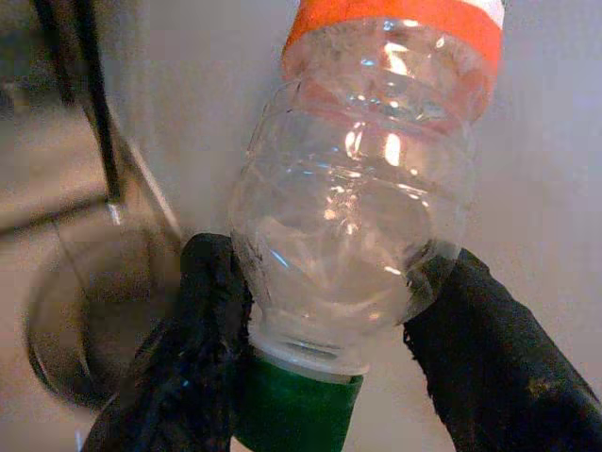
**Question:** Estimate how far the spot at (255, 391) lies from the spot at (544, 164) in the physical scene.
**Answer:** Roughly 16.4 cm.

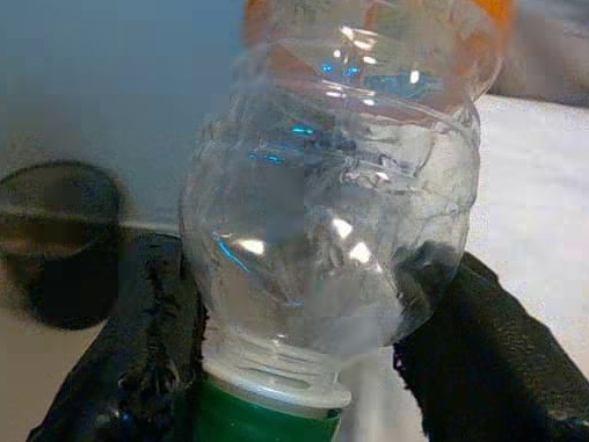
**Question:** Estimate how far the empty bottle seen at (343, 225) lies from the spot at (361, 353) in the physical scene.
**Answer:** Roughly 2.0 cm.

